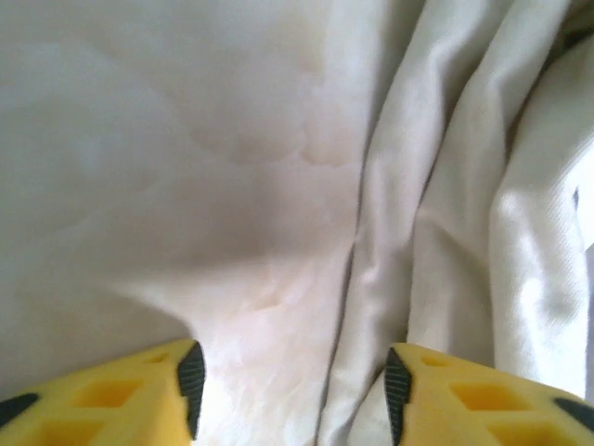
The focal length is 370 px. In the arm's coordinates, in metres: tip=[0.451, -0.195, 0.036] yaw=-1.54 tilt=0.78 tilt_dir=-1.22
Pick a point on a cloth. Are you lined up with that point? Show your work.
Cloth: at (300, 186)
Going straight down, the gripper lands at: (252, 333)
Error right in the image: about 0.017 m
Error up in the image: about 0.041 m
Image right, in the arm's axes = (cos(yaw), sin(yaw)) = (cos(-1.54), sin(-1.54)) = (0.031, -1.000)
Image up, in the arm's axes = (-sin(yaw), cos(yaw)) = (1.000, 0.031)
Move = error right * image right + error up * image up = 0.017 * (0.031, -1.000) + 0.041 * (1.000, 0.031) = (0.042, -0.016) m
Target = tip + move = (0.451, -0.195) + (0.042, -0.016) = (0.493, -0.211) m
Distance to move = sqrt(0.042^2 + (-0.016)^2) = 0.045 m
Lined up (within 0.02 m)? 0.045 >= 0.02, so no
